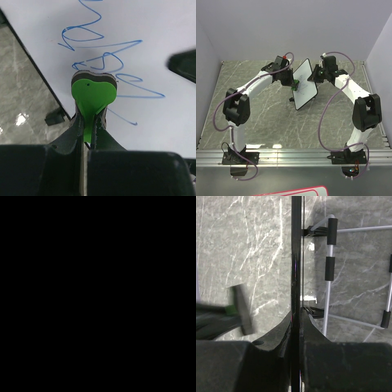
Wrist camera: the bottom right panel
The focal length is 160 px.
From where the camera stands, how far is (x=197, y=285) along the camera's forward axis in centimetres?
71.2

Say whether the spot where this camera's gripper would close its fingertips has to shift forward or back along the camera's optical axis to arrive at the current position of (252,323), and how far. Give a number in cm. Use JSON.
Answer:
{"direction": "forward", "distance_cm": 6.4}

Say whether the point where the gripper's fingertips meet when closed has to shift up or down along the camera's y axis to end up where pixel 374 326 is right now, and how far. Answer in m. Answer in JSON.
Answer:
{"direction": "down", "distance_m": 0.035}

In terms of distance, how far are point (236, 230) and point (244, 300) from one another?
1.113 ft

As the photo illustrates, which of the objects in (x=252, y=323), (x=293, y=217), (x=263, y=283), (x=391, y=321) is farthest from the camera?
(x=263, y=283)

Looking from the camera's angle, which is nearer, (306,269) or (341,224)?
(341,224)

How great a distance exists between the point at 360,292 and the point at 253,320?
32.1cm

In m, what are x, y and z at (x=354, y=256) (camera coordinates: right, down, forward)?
(0.099, -0.062, 0.258)

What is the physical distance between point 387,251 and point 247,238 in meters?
0.341

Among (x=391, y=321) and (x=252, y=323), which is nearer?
(x=252, y=323)

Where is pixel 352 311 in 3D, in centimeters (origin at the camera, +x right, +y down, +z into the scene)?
(10.2, 3.0, 27.4)

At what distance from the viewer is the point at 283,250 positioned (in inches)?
14.01

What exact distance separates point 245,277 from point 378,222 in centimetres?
36.0

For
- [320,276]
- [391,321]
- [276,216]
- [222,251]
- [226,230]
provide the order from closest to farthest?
1. [391,321]
2. [320,276]
3. [276,216]
4. [226,230]
5. [222,251]

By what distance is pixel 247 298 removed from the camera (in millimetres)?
474

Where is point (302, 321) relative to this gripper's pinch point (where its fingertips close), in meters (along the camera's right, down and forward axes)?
(0.002, 0.001, -0.040)

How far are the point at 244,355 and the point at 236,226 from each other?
19.31 inches

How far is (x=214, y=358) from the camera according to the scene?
0.033 metres

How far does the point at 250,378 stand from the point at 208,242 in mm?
646

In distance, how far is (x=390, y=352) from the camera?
1.24 inches

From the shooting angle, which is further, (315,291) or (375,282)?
(315,291)

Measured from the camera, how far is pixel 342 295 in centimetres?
28.2

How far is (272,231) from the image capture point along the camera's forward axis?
0.368 meters

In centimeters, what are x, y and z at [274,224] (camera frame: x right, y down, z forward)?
(-4.3, -15.6, 36.0)

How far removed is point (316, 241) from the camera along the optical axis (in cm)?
29.8

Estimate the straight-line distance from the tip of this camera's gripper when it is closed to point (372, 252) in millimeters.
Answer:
168

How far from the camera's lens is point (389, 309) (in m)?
0.236
